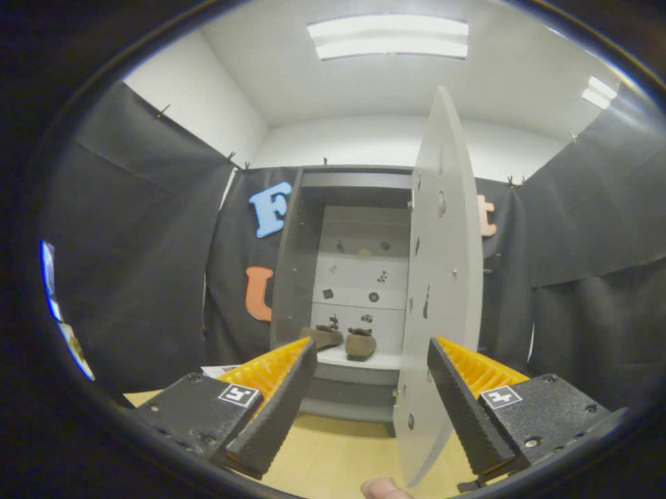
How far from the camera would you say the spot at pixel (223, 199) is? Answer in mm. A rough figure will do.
Around 1338mm.
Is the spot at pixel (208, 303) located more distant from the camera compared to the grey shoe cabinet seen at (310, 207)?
yep
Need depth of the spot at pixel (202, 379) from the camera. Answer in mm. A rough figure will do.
Estimated at 76mm.
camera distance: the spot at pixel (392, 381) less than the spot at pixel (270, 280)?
yep
